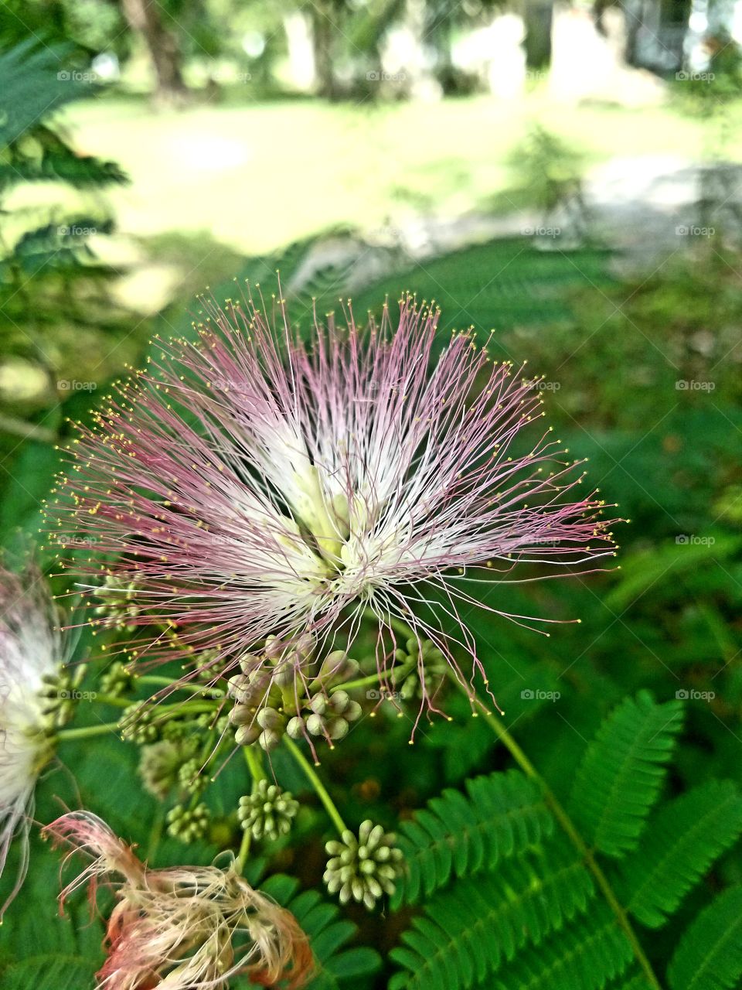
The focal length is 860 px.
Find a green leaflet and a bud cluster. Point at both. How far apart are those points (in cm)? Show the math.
Green leaflet: pixel (624, 773), depth ~ 8.8 cm
Bud cluster: pixel (291, 695), depth ~ 7.8 cm
Offset in the image plane ~ 3.5 cm
Depth offset = 8.8 - 7.8 = 1.0 cm
Straight-line distance = sqrt(offset in the image plane**2 + depth offset**2) = sqrt(3.5**2 + 1.0**2) = 3.6 cm
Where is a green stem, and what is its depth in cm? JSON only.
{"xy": [315, 784], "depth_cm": 8.5}
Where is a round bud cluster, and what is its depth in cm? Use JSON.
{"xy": [363, 865], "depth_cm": 8.0}
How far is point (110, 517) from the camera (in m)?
0.084
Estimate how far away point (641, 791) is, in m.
0.087
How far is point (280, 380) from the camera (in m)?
0.088
